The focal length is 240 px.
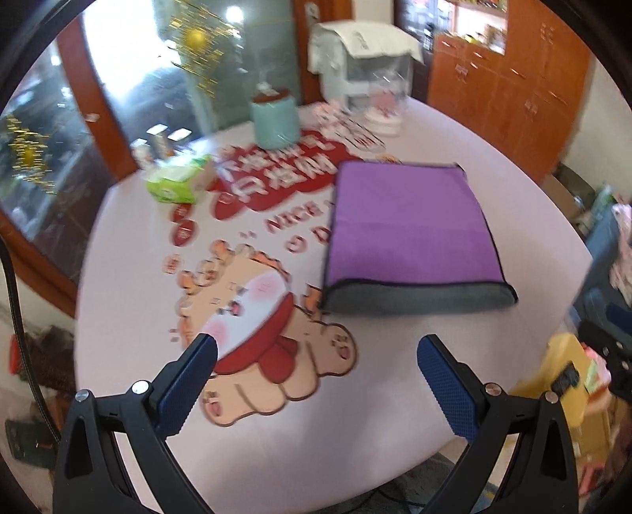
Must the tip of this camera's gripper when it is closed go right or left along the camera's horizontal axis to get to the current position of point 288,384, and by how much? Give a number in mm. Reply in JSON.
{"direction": "left", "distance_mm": 29}

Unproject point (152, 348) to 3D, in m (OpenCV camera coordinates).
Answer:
(-0.240, 0.120, 0.288)

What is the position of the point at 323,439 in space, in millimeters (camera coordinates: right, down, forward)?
(10, 192, 223)

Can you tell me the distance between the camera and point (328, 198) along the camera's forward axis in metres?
0.419

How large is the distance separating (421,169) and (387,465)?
0.514 meters

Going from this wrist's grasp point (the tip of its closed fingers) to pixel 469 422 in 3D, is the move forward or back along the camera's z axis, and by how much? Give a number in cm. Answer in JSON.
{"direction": "back", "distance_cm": 7.3}

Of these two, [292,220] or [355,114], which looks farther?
[355,114]

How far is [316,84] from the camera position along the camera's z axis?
636 mm

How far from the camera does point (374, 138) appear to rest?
0.533 metres

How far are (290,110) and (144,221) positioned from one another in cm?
40.7

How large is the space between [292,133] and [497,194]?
1.601ft

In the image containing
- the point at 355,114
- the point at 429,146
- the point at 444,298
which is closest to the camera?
the point at 444,298

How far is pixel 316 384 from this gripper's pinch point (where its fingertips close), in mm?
163

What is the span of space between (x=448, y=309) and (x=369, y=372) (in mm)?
133

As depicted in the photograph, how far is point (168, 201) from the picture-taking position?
1.487 feet

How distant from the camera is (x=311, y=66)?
0.565 m

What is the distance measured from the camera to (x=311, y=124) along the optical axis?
0.593m

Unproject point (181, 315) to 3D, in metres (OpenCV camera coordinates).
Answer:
(-0.196, 0.070, 0.315)

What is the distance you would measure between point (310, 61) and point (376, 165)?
462 millimetres

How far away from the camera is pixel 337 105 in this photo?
0.506 m

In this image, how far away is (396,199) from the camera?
15.78 inches

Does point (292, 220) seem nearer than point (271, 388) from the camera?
No

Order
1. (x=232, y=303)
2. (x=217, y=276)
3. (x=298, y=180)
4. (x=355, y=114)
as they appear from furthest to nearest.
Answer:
(x=355, y=114), (x=298, y=180), (x=217, y=276), (x=232, y=303)

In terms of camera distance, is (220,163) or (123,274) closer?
(123,274)

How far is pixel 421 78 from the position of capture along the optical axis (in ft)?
6.821

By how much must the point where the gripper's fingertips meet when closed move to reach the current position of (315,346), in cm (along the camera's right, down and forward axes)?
(0.2, 6.0, 15.4)

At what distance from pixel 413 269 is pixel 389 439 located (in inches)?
8.94
